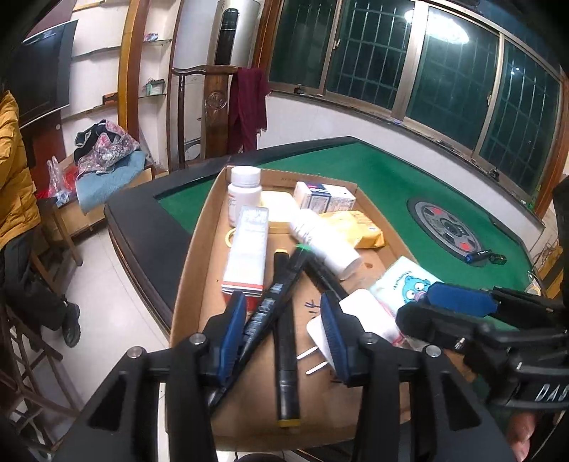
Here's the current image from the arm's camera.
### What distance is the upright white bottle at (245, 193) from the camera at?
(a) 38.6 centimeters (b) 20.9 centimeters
b

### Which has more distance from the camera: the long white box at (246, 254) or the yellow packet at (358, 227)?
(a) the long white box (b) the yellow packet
b

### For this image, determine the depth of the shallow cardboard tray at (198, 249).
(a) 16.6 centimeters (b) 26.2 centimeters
a

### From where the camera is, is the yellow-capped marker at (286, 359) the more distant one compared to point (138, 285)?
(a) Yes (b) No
b

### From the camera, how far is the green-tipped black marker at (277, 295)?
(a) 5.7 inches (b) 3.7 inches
a

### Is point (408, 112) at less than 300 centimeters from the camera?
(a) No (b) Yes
b

